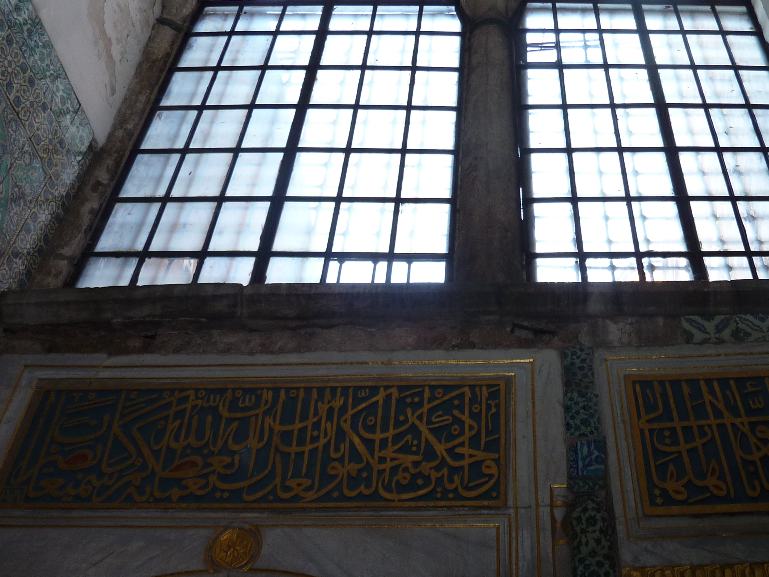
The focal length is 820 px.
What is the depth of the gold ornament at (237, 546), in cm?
287.3
